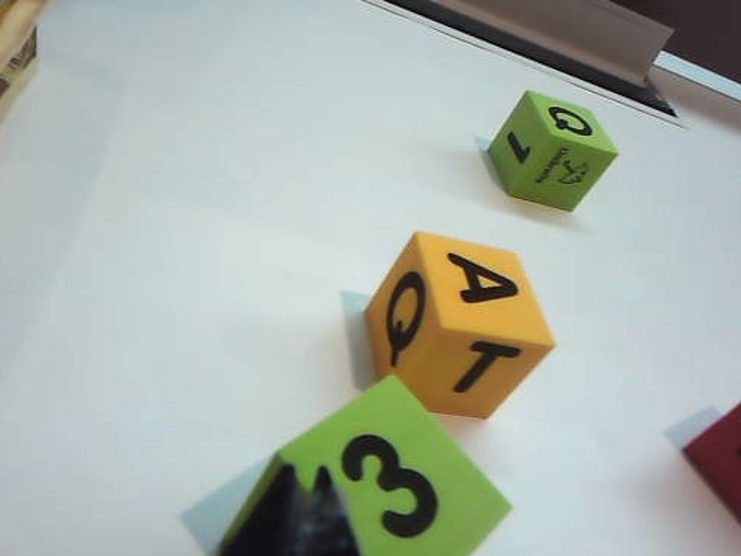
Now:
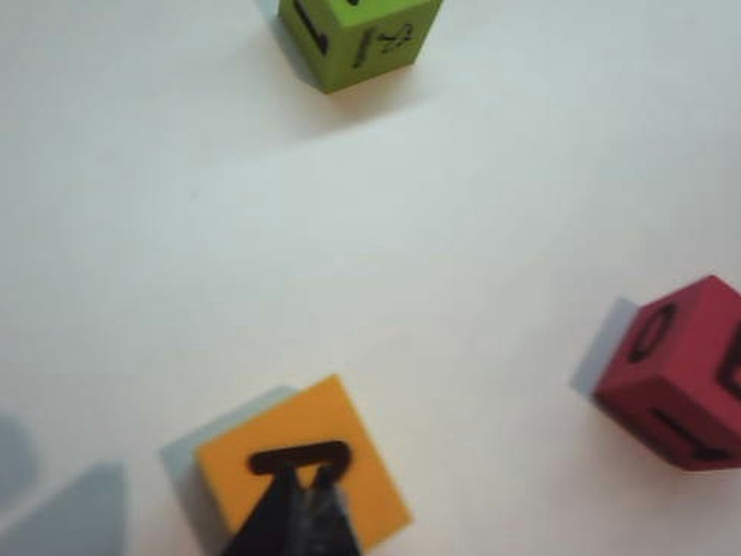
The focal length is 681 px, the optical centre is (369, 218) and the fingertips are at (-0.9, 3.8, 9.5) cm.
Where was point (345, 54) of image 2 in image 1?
[537, 165]
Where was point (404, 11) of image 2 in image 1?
[589, 148]
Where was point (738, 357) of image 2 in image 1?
out of view
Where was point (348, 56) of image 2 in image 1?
[538, 168]
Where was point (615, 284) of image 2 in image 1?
[707, 392]
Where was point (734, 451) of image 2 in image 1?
out of view
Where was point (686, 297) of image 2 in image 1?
out of view
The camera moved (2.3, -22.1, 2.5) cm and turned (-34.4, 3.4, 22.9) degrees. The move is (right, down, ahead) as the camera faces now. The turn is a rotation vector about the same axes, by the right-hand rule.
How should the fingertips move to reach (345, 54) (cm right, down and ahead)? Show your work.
In image 1: (537, 165)
Lens distortion: small
With the camera's turn undone = (537, 165) rotated by (34.4, -3.4, -22.9) degrees = (397, -395)
Shift in y = -395 − 54 = -449 px
Pixels from centre = -395 − 218 = -613 px
Depth = (focal length × move down − pixels from centre × move ahead) ÷ shift = (681 × (-22.1) − (-613) × 2.5) ÷ (-449) = (-15050.1 − (-1532.5)) ÷ (-449) = -13517.6 ÷ (-449) = 30.1 cm
Right of the camera = (x − centre x) × depth ÷ focal length = (345 − 369) × 30.1 ÷ 681 = -1.1 cm
Down from the camera = (y − centre y) × depth ÷ focal length = (54 − 218) × 30.1 ÷ 681 = -7.2 cm
Offset = (right, down, depth) − fingertips = (-1.1, -7.2, 30.1) − (-0.9, 3.8, 9.5) = (-0.2, -11.0, 20.6) cm
If I closed now, would that point be between the fingertips? no
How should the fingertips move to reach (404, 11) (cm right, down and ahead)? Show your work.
In image 1: (589, 148)
Lens distortion: small
With the camera's turn undone = (589, 148) rotated by (34.4, -3.4, -22.9) degrees = (453, -454)
Shift in y = -454 − 11 = -465 px
Pixels from centre = -454 − 218 = -672 px
Depth = (focal length × move down − pixels from centre × move ahead) ÷ shift = (681 × (-22.1) − (-672) × 2.5) ÷ (-465) = (-15050.1 − (-1680)) ÷ (-465) = -13370.1 ÷ (-465) = 28.8 cm
Right of the camera = (x − centre x) × depth ÷ focal length = (404 − 369) × 28.8 ÷ 681 = 1.5 cm
Down from the camera = (y − centre y) × depth ÷ focal length = (11 − 218) × 28.8 ÷ 681 = -8.8 cm
Offset = (right, down, depth) − fingertips = (1.5, -8.8, 28.8) − (-0.9, 3.8, 9.5) = (2.4, -12.6, 19.3) cm
If I closed now, would that point be between the fingertips? no
